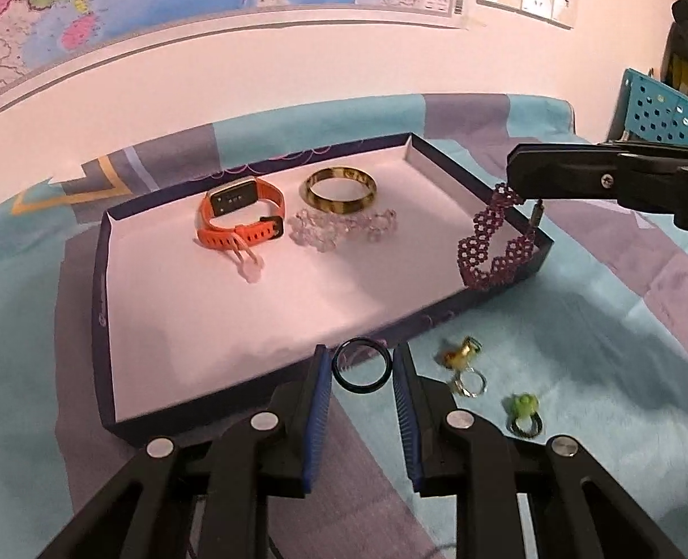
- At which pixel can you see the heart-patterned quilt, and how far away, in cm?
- This image doesn't seem to have a heart-patterned quilt in it.
